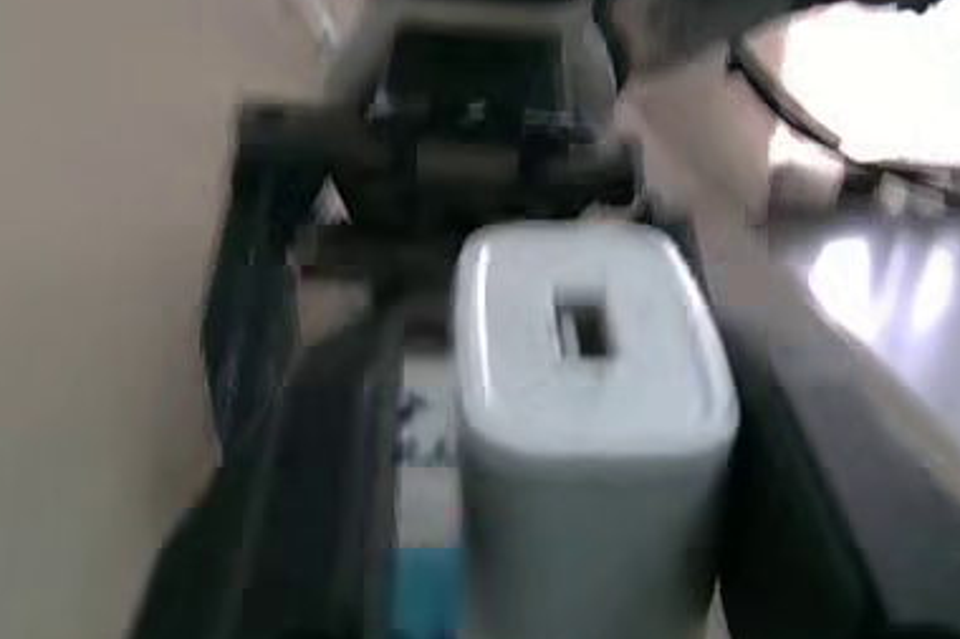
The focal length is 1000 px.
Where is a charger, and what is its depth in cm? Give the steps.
Position in the image: (594, 420)
Edge pixels: (463, 546), (713, 542)
Apparent span = √((713 − 463)² + (546 − 542)²) = 250 px
Physical span ≈ 2.1 cm
Depth = focal length × physical span / apparent span = 1000 × 2.1 / 250 = 8.4 cm
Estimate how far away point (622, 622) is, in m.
0.083
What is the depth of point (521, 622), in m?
0.083
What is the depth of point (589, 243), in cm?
10.3
